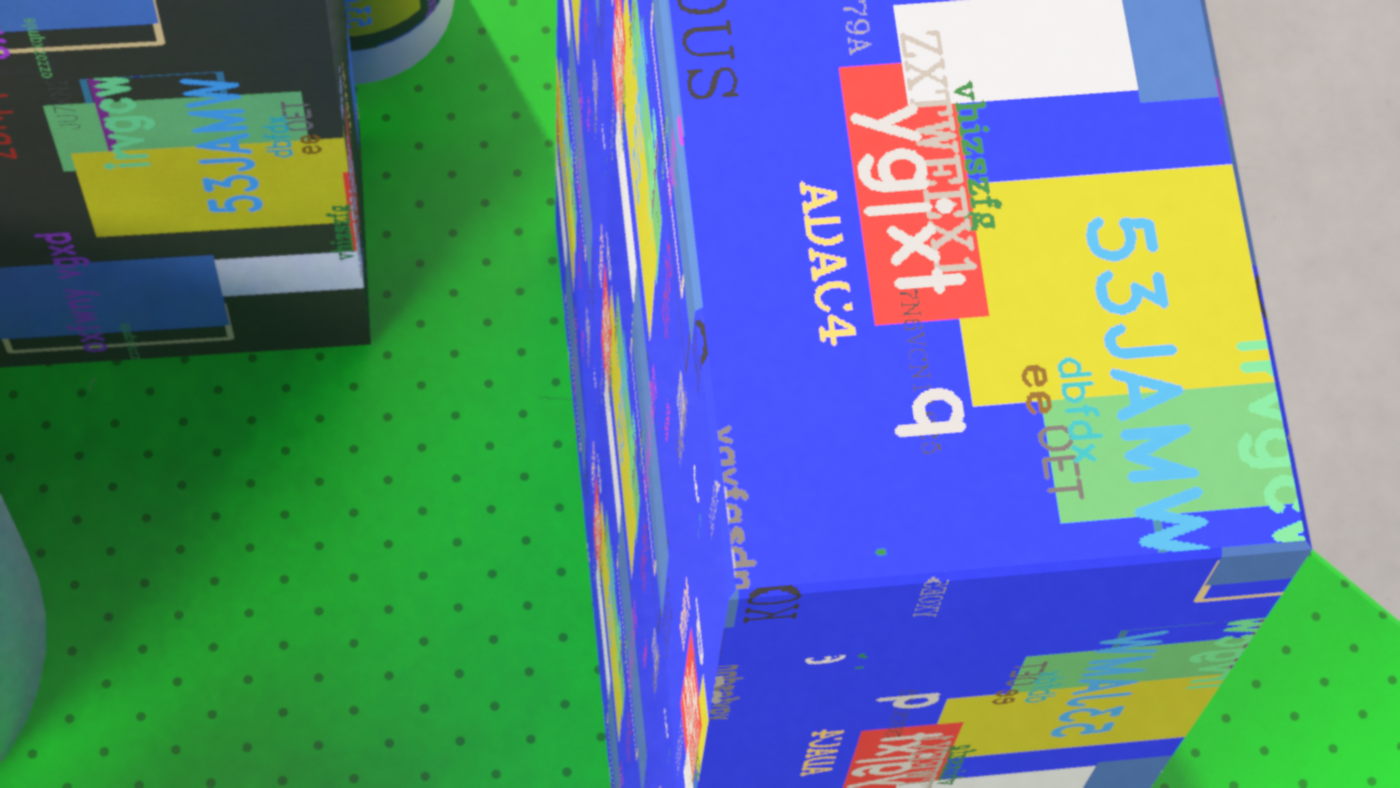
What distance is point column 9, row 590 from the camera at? About 0.581 m
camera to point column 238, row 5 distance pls About 0.516 m
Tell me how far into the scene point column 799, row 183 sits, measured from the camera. About 0.328 m
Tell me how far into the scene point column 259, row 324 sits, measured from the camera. About 0.636 m
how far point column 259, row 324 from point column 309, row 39 About 0.120 m
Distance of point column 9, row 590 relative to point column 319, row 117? About 0.111 m
